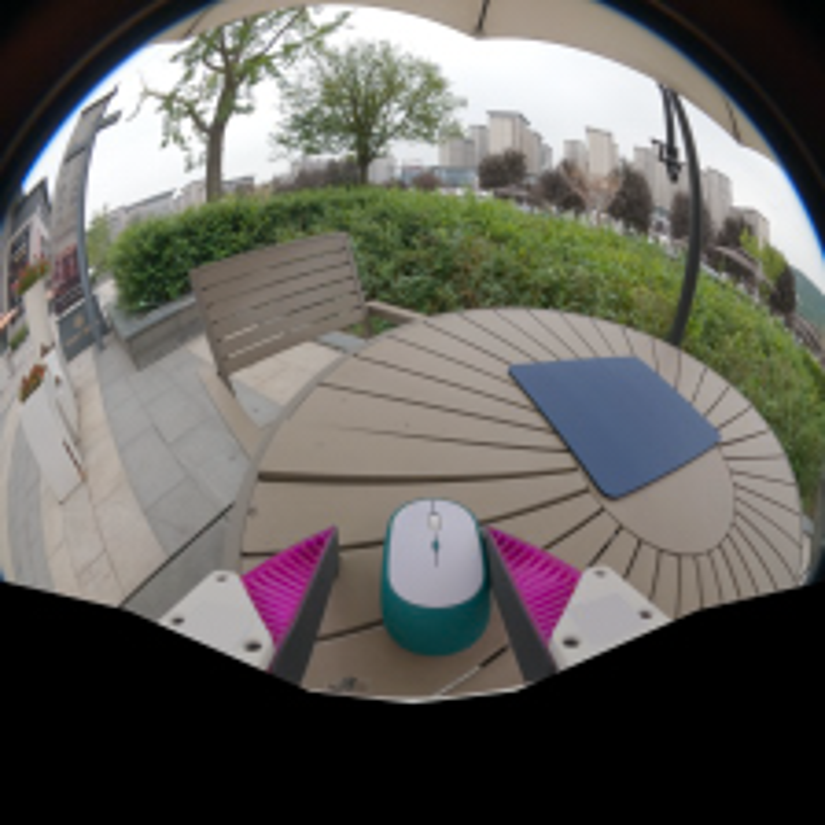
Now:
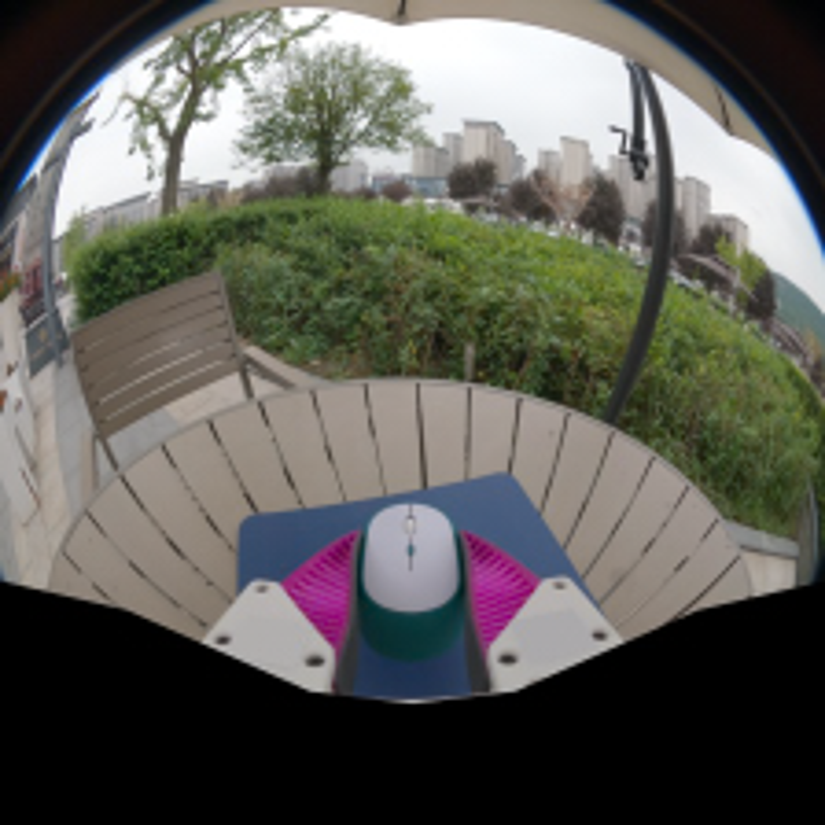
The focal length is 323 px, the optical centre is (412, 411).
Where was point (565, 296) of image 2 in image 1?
[615, 277]
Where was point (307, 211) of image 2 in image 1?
[361, 199]
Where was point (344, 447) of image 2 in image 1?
[539, 339]
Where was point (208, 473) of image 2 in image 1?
[450, 349]
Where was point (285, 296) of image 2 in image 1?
hidden
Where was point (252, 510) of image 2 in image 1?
[503, 365]
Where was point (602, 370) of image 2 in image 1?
hidden
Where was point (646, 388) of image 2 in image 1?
hidden
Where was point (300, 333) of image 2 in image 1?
hidden
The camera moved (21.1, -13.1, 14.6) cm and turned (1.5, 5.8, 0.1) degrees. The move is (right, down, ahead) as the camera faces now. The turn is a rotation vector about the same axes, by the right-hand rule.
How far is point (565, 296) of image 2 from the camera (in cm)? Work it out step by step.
Match in image 1: (615, 277)
Lens distortion: too large to triangulate
Estimated depth ≈ 123.5 cm
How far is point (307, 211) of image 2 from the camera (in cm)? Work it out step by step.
Match in image 1: (361, 199)
Lens distortion: too large to triangulate
Estimated depth ≈ 255.7 cm
